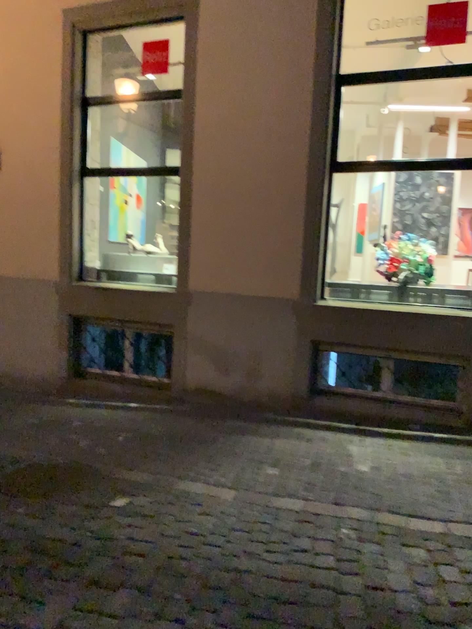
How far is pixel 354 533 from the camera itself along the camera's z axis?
2.98 metres

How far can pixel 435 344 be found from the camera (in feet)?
16.1

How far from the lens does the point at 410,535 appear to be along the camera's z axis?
2.95m

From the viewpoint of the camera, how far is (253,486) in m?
3.63

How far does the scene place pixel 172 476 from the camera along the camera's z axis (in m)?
3.83

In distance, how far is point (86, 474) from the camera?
393 cm

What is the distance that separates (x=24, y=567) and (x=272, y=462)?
1998mm

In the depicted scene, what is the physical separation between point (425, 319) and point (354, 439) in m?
1.32

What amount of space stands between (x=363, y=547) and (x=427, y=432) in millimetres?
2162

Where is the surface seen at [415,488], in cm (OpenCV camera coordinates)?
(123, 124, 357)

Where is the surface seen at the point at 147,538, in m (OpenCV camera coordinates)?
(-0.49, 1.28, 2.89)

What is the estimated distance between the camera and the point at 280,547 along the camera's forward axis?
280cm

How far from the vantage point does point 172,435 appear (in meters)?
4.84

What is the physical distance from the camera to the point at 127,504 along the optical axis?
3369mm

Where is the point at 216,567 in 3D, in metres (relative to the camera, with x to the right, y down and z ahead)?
(-0.09, 1.29, 2.60)
